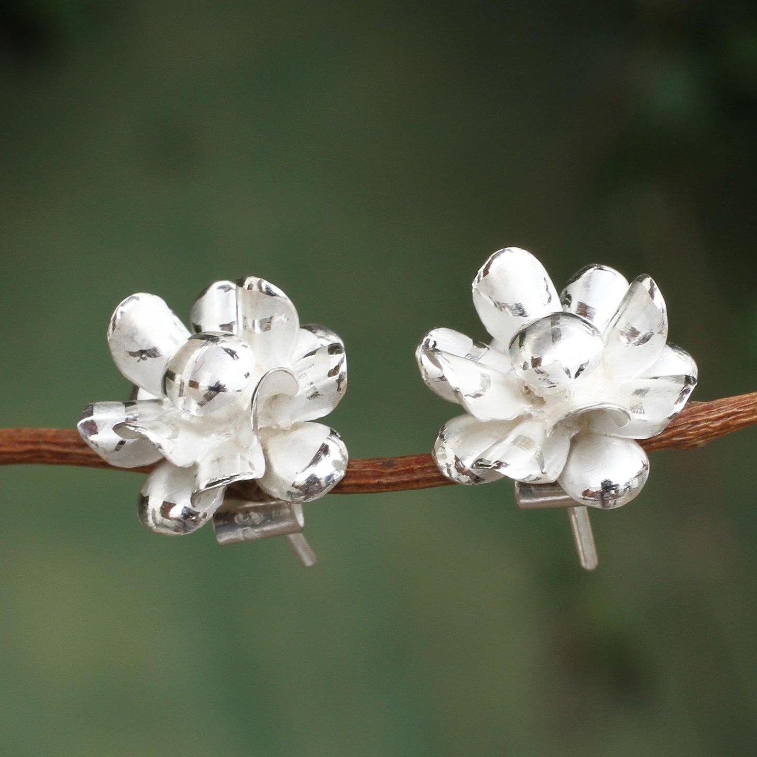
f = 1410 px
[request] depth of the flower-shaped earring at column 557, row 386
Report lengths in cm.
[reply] 6.9 cm
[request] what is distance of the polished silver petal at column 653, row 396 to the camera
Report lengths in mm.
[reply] 70 mm
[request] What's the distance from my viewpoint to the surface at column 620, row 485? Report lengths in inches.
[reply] 2.7 in
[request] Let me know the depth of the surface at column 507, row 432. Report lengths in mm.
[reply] 72 mm
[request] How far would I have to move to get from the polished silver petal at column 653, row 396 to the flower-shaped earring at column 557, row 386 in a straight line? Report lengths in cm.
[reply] 0.5 cm
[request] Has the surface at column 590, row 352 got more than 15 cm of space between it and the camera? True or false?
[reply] false
